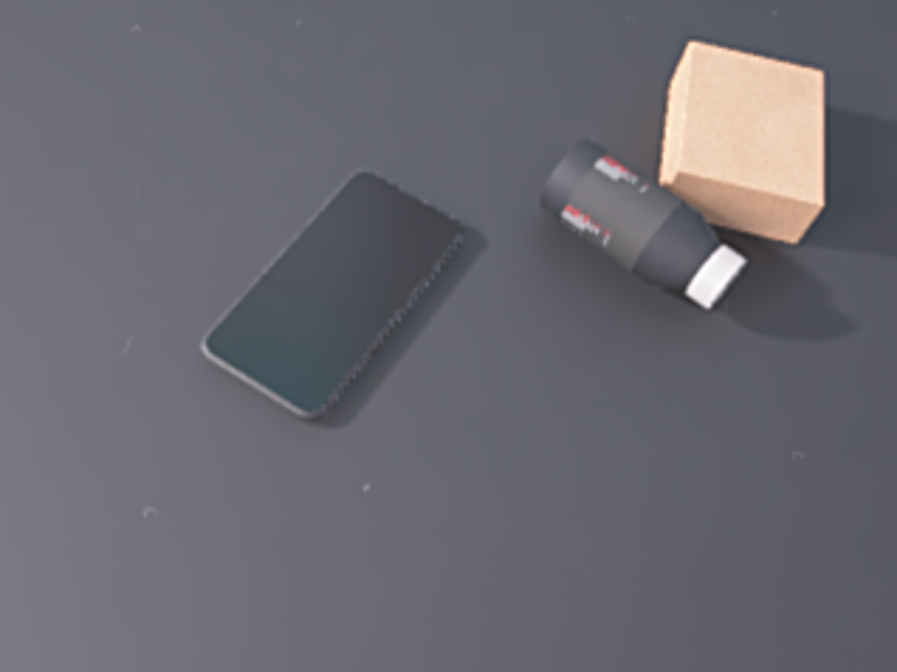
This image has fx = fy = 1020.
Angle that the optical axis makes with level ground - 56°
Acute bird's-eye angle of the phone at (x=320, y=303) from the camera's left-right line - 59°
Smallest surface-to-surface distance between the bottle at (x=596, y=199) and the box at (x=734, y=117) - 13 mm
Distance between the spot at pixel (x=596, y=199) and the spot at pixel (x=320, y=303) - 151 mm
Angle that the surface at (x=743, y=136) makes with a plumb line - 90°
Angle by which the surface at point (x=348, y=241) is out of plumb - 90°
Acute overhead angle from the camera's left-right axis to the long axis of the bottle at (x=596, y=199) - 40°
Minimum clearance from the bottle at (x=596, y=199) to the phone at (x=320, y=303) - 43 mm
